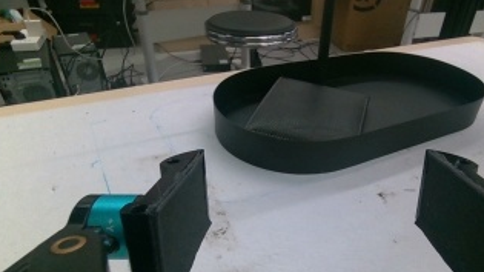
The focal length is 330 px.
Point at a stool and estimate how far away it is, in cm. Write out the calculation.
Pixel: (249, 29)
Edge pixels: (209, 39), (294, 39)
Span in pixels = 294 - 209 = 85 px
True span ≈ 28.5 cm
Distance from the camera = focal length × true span / span in pixels = 330 × 28.5 / 85 = 110.6 cm
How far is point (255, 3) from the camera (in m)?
2.47
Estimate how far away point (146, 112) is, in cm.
33.0
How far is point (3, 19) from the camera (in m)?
1.86
